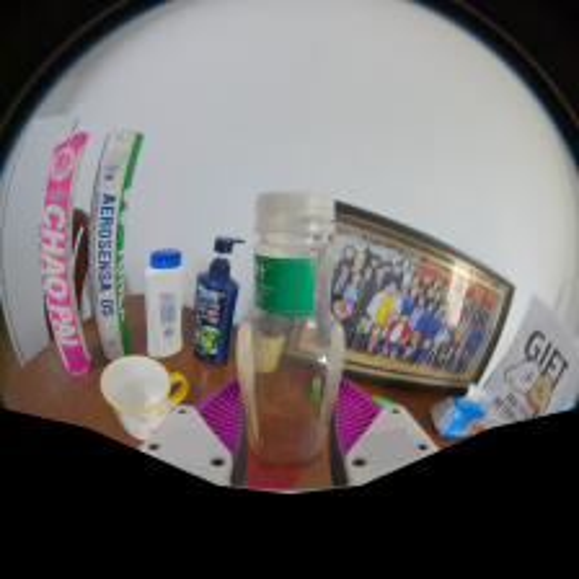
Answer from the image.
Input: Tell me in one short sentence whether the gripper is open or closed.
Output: The gripper is partly open, with its purple fingers on either side of a clear bottle.
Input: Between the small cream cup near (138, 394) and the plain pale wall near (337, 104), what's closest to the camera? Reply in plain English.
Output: In this photo, of the small cream cup near (138, 394) and the plain pale wall near (337, 104), the one closer to the camera is the small cream cup.
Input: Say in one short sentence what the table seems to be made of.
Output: The table seems to be made of brown wood.
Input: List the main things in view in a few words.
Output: Clear bottle, mug, two tubes, white bottle, pump bottle, framed photo, gift bag, small blue packet, table.
